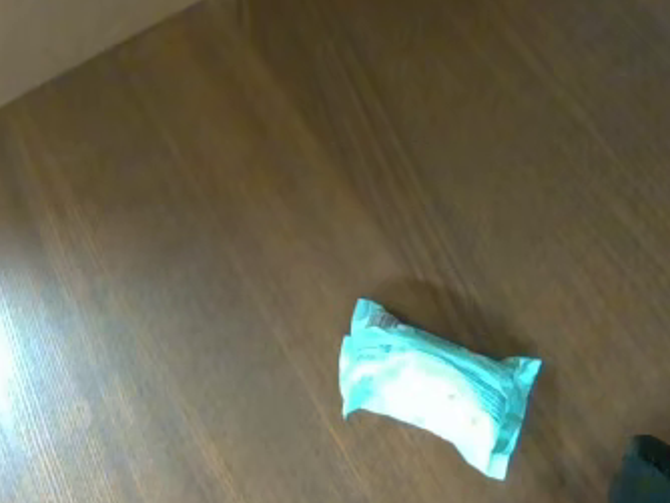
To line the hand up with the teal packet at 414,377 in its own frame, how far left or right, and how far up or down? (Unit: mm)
It's 69 millimeters to the right and 171 millimeters down in the gripper's frame.
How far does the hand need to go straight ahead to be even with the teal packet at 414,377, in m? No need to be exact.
The teal packet at 414,377 is 0.25 meters ahead.
